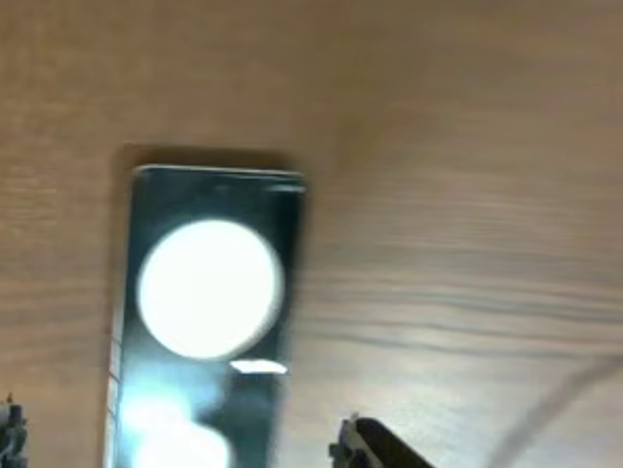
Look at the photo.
### Tell me which of the spot at 401,5 and the spot at 619,303 is more distant from the lens.
the spot at 619,303

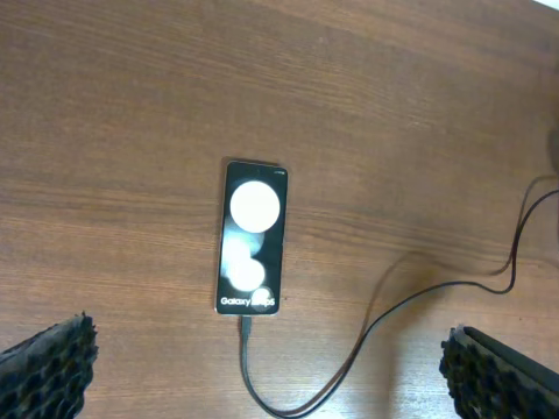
### Tell me which of the spot at 64,25 and the spot at 395,320 is more distant from the lens.
the spot at 395,320

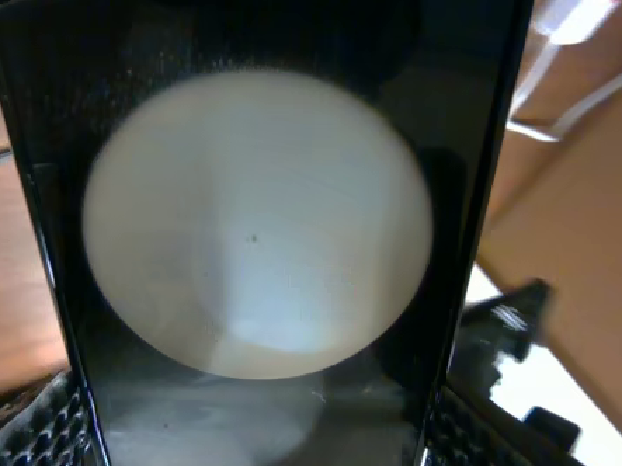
### Tell me which of the spot at 11,316 and the spot at 188,285 is more distant from the lens.
the spot at 11,316

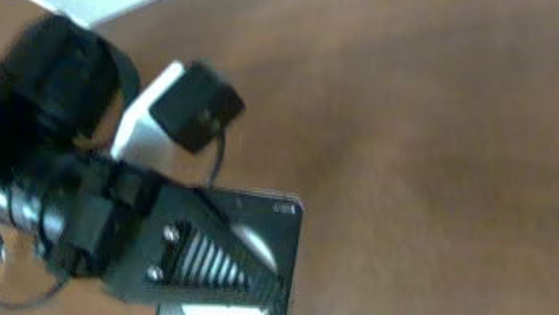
### Tell me which of the spot at 154,230 and the spot at 334,227 is more distant from the lens.
the spot at 334,227

